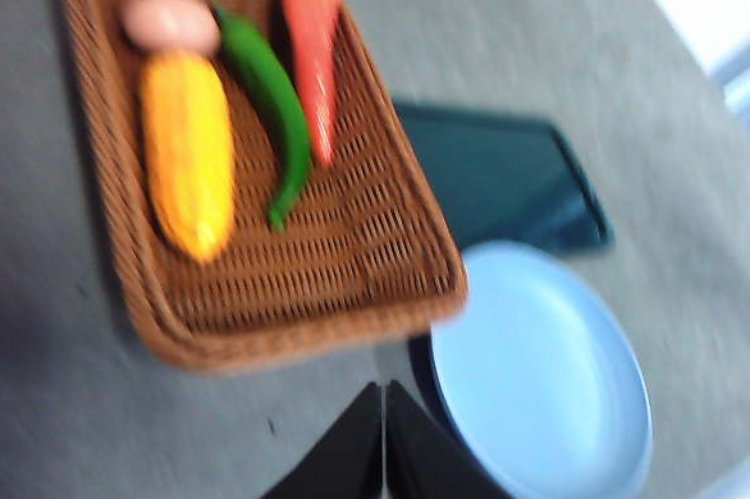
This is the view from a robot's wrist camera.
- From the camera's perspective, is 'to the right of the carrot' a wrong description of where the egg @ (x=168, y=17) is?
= yes
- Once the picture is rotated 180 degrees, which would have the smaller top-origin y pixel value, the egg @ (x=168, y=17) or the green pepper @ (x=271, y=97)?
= the green pepper
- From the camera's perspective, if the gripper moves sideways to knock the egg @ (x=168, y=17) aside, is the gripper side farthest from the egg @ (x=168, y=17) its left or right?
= right
